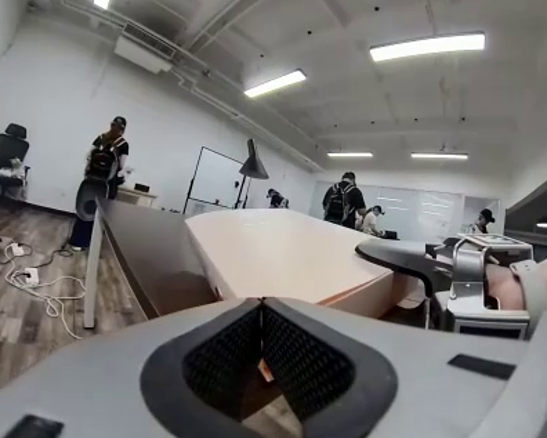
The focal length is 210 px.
Input: What distance separates the point at [435, 138] from the camera?
Output: ~14.3 feet
Input: Which sits in front relative to the camera, the point at [198, 69] or the point at [170, 148]?
Output: the point at [198, 69]
Input: What's the range from the camera to the point at [437, 234]?
Output: ~14.7 feet
Input: Quick one: depth of the point at [133, 130]?
Output: ~9.9 feet
